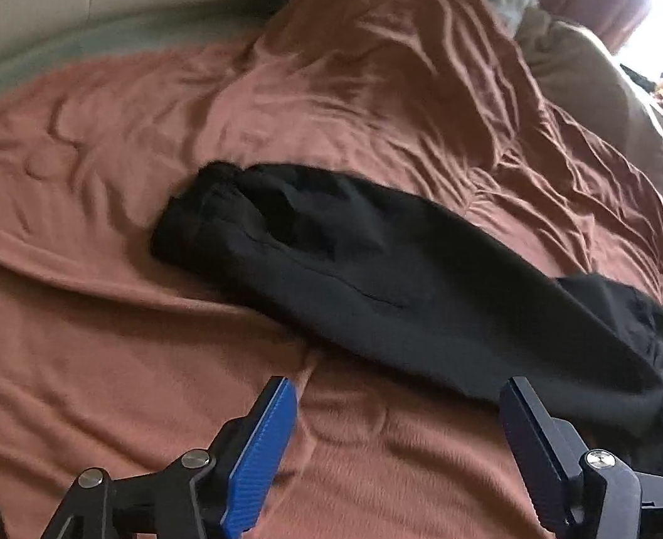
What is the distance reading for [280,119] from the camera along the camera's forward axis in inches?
15.54

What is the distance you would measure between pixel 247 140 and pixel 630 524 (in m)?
0.380

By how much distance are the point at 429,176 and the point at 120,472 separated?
1.317 feet

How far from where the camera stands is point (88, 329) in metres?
0.201

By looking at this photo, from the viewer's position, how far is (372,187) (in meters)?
0.343

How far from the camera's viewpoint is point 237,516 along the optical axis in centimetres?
6.8

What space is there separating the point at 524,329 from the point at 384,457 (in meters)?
0.171

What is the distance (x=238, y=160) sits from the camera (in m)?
0.333

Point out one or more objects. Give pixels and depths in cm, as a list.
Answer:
- rumpled rust-brown bedsheet (153,385): 19.8 cm

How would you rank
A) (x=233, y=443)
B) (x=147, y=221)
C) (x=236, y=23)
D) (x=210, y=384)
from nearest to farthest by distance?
(x=233, y=443) < (x=210, y=384) < (x=147, y=221) < (x=236, y=23)

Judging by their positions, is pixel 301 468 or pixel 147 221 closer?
pixel 301 468

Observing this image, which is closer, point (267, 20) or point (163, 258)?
point (163, 258)

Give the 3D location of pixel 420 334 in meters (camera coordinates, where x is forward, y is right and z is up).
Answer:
(0.265, 0.062, -0.046)

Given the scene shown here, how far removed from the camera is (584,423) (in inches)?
9.73

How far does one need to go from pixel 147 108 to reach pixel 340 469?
0.369 m

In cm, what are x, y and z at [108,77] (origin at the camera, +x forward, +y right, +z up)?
(35.5, -27.1, 22.0)

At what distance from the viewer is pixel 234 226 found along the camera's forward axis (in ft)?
0.850

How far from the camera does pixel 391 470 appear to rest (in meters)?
0.211
